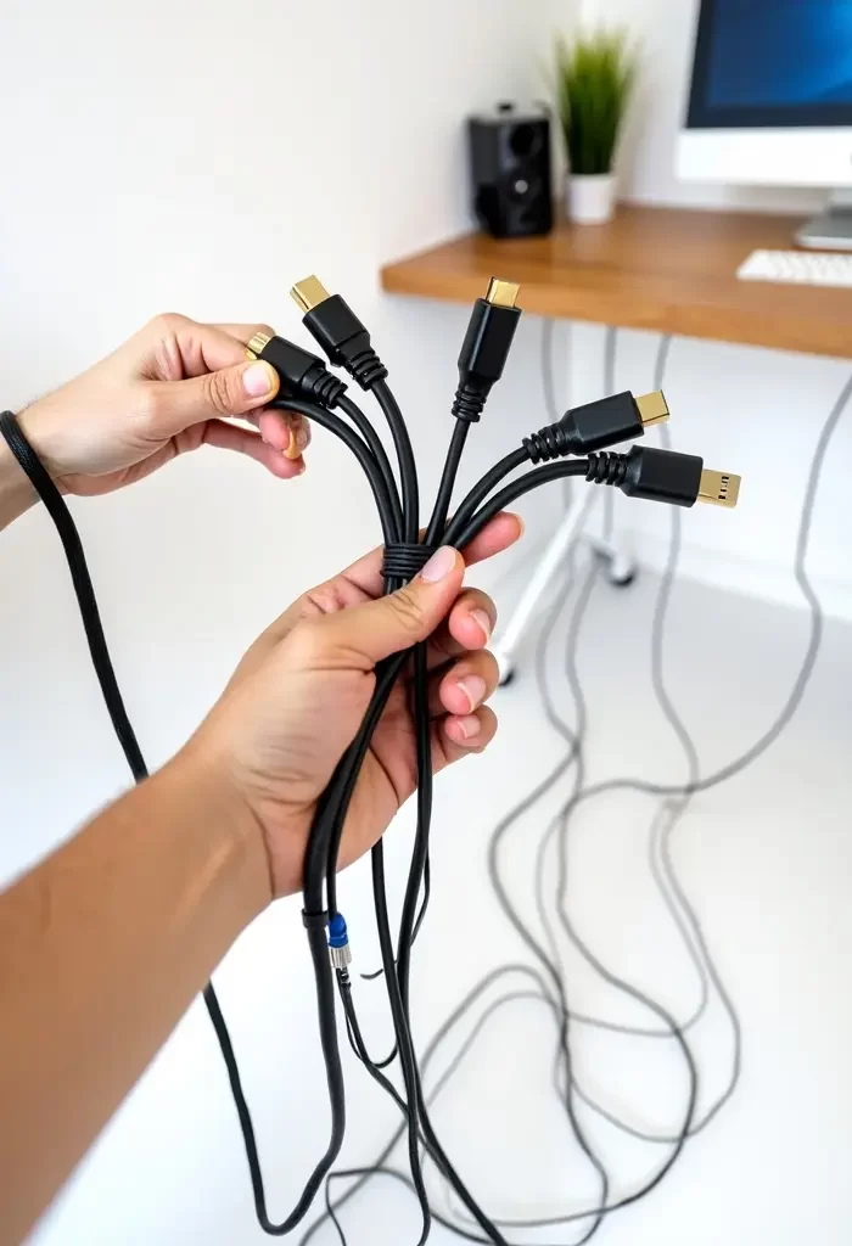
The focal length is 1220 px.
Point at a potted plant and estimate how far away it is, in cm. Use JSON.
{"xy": [593, 117], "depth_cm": 164.1}
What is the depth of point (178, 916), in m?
0.751
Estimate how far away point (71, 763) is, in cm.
124.2
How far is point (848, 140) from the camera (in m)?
1.365
